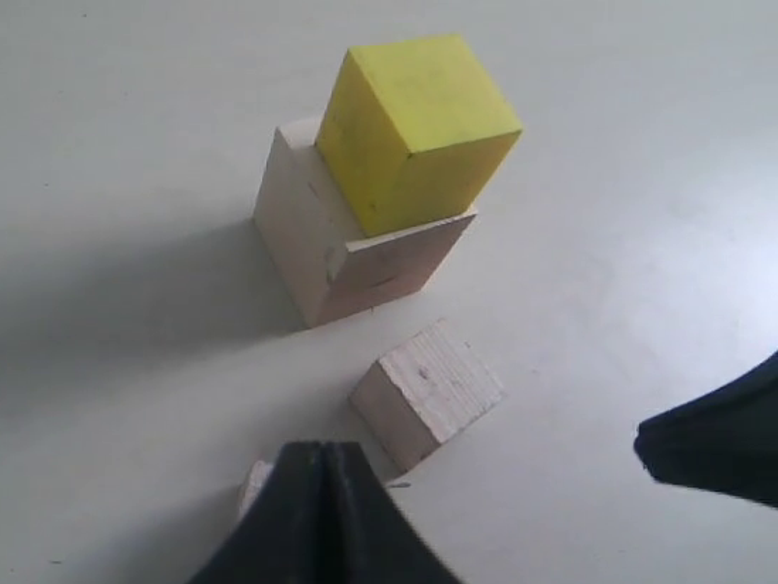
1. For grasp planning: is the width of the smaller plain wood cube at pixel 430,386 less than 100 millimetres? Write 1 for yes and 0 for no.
1
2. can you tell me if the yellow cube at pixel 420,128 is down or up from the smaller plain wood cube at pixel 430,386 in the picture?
up
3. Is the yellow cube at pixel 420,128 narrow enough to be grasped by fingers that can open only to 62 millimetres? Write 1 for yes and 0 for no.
0
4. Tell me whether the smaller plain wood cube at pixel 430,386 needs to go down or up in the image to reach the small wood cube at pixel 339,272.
up
